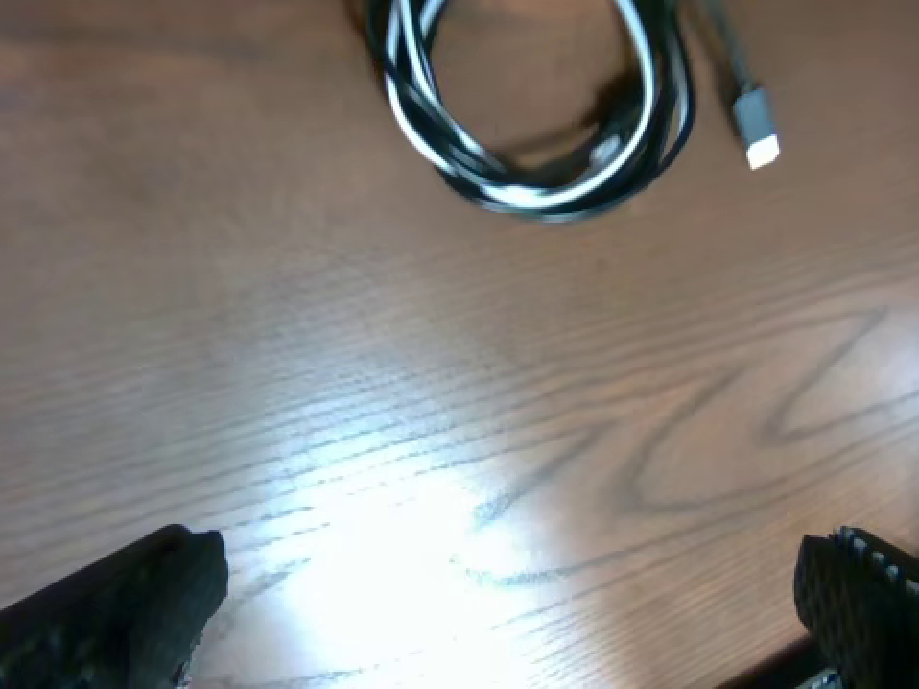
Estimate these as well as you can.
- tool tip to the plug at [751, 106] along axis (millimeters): 232
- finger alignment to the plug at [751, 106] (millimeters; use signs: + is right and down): (+108, -45)
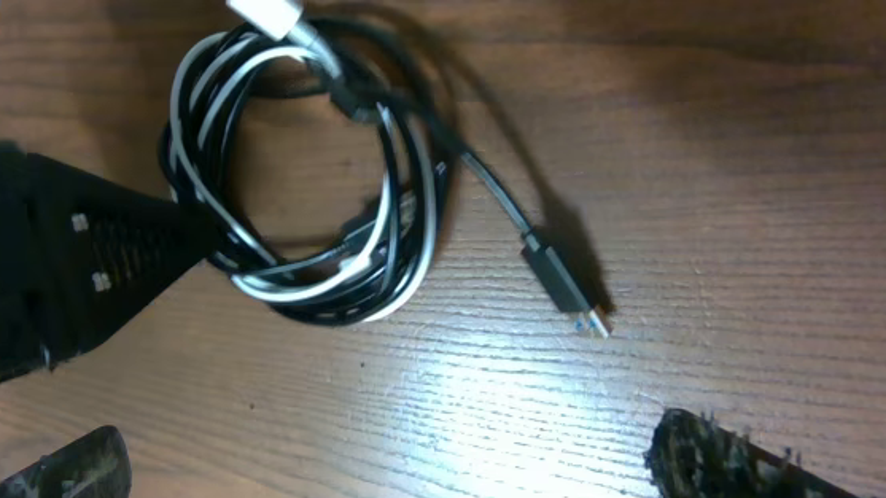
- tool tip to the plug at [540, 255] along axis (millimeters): 93
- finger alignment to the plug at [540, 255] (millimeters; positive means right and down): (+55, -7)
